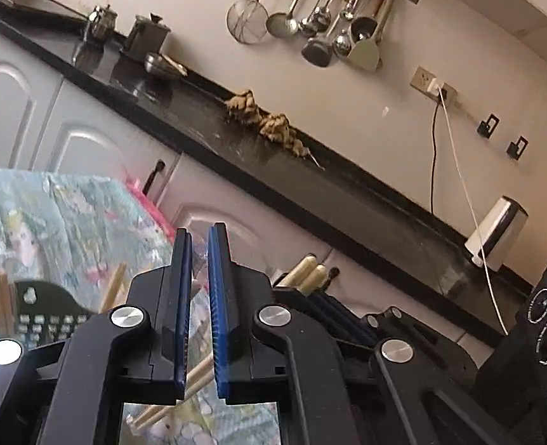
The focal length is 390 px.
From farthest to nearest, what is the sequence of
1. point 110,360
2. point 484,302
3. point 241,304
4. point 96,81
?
point 484,302
point 96,81
point 241,304
point 110,360

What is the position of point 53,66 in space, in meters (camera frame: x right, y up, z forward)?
(-0.557, 0.390, 0.828)

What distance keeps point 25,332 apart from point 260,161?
687 mm

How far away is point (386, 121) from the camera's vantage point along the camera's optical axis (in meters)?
1.254

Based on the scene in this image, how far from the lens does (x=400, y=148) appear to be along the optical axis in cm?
127.1

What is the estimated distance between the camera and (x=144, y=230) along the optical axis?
72.7 centimetres

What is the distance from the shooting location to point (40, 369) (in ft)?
0.208

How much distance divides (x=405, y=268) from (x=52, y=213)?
702mm

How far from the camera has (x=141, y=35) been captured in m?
1.164

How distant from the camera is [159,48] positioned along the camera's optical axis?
4.066 feet

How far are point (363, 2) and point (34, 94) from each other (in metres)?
1.076

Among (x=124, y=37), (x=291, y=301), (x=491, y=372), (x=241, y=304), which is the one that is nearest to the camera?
(x=241, y=304)

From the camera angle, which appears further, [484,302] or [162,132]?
[484,302]

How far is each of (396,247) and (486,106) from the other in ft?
2.224

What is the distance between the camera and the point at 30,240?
51.6 cm

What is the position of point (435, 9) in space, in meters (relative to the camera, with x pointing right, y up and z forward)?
(0.589, 0.674, 1.107)

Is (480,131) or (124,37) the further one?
(124,37)

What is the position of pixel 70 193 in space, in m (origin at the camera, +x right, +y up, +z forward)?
(-0.385, 0.046, 0.678)

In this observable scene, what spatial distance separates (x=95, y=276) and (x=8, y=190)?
23.0 centimetres

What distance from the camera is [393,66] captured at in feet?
3.916

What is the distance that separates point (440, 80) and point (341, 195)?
564mm

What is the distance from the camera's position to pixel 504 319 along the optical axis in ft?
2.967

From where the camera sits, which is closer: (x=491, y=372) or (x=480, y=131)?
(x=491, y=372)
